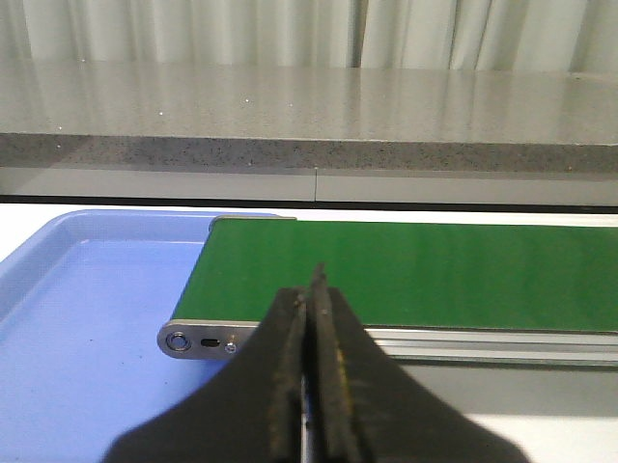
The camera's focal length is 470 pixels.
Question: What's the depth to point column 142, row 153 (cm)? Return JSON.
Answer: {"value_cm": 59.2}

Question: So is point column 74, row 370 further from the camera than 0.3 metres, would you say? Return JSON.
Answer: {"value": true}

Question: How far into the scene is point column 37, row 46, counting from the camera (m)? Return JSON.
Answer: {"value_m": 1.100}

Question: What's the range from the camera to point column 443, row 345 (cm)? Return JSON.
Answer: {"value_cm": 30.5}

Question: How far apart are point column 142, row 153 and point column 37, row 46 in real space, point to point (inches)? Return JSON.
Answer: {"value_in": 28.6}

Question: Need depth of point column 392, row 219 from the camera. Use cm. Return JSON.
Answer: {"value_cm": 60.6}

